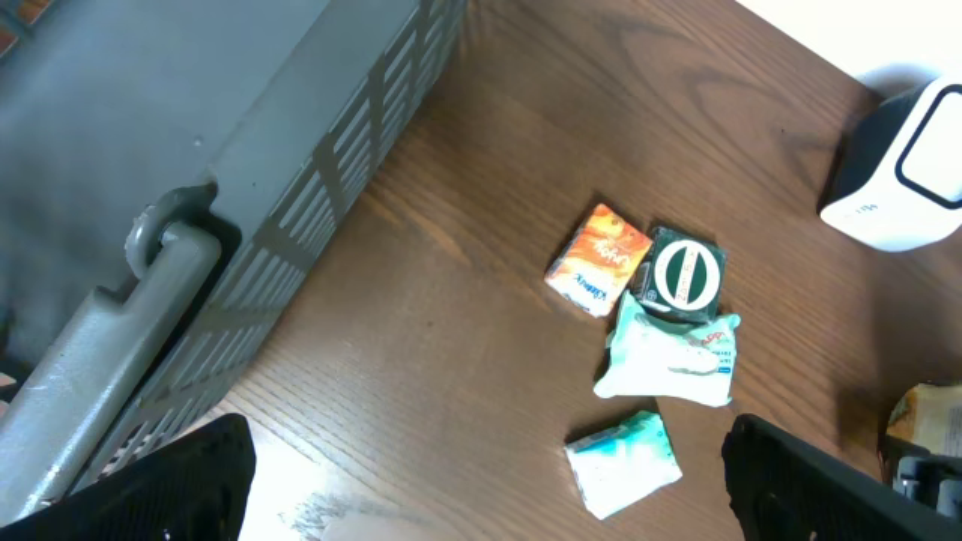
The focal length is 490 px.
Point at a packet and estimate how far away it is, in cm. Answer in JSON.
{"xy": [672, 358], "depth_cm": 36.5}
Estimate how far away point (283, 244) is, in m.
0.204
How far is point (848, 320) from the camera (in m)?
0.435
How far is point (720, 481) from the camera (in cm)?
39.6
